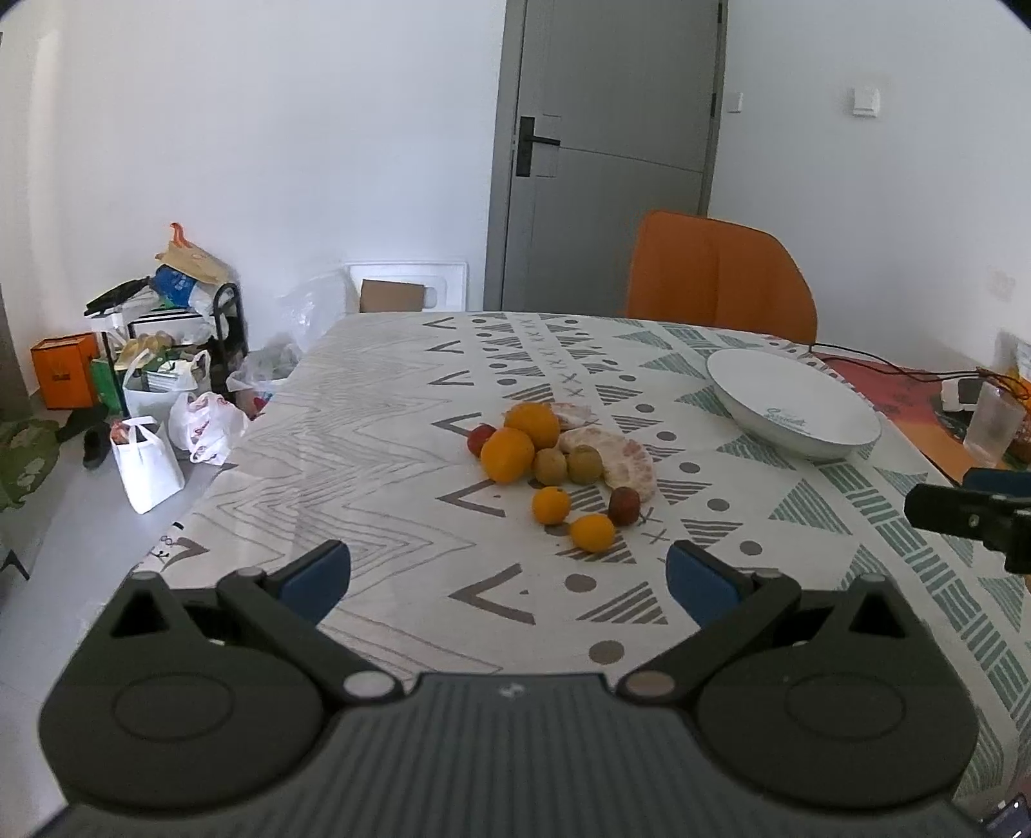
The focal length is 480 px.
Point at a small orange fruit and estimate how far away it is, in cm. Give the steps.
Position in the image: (506, 455)
Edge pixels: (487, 474), (527, 435)
Span in pixels = √((527 - 487)² + (474 - 435)²) = 56 px
Physical span ≈ 3.9 cm
Depth = focal length × physical span / span in pixels = 480 × 3.9 / 56 = 33.4 cm
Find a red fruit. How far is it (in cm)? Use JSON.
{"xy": [484, 432], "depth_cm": 36.1}
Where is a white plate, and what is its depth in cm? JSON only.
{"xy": [778, 397], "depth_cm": 48.8}
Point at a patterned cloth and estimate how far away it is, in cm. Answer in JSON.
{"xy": [356, 455], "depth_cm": 35.0}
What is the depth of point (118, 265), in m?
1.50
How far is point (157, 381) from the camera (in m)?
1.36
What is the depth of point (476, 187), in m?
1.64
